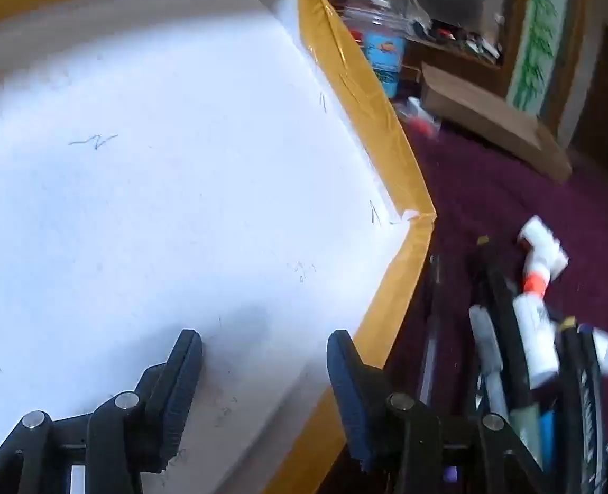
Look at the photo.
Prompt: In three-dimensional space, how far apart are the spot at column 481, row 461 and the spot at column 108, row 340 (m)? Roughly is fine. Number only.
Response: 0.12

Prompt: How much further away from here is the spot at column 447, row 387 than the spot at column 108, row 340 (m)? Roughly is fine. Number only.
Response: 0.09

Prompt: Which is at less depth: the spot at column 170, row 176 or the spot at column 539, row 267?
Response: spot at column 170, row 176

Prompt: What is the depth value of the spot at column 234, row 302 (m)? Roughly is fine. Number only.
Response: 0.14

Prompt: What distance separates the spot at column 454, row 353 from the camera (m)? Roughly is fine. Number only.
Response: 0.20

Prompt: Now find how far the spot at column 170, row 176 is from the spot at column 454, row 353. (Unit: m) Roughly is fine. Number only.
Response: 0.20

